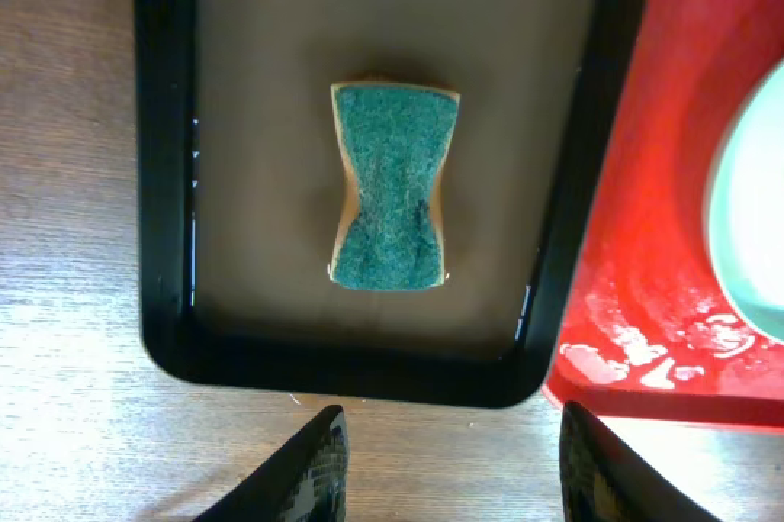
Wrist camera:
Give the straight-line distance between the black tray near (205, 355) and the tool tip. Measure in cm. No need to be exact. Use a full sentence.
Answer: Measured from the fingertips, the black tray near (205, 355) is 18 cm away.
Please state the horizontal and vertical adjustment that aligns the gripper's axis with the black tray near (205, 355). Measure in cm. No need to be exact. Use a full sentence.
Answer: The alignment correction needed for the black tray near (205, 355) in the gripper's frame is 12 cm to the left and 7 cm down.
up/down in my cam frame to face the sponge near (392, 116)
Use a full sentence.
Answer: In my own camera frame, to point at the sponge near (392, 116) I have to go up.
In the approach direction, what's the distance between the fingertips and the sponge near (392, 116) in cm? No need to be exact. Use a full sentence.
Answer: The approach depth from the fingertips to the sponge near (392, 116) is about 13 cm.
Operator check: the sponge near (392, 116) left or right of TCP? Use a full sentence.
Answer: The sponge near (392, 116) is positioned to the gripper's left.
